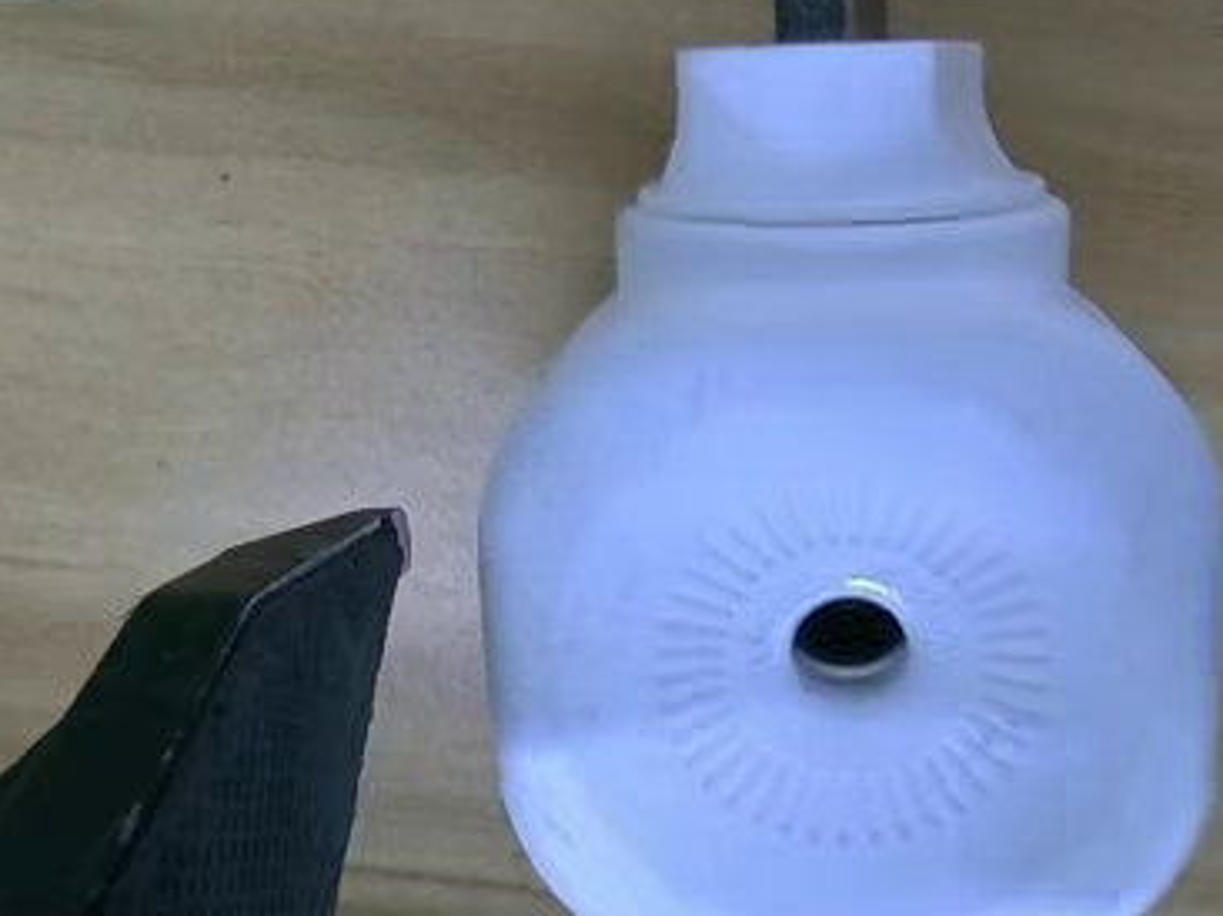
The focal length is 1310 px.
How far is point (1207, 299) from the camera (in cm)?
14.1
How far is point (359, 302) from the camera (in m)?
0.146
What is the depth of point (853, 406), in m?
0.085
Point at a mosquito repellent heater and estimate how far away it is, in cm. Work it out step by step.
Location: (853, 626)
Opposite edges: (536, 404), (1184, 404)
Span in pixels = 1184 - 536 = 648 px
True span: about 4.6 cm
Depth = focal length * true span / span in pixels = 1310 * 4.6 / 648 = 9.3 cm
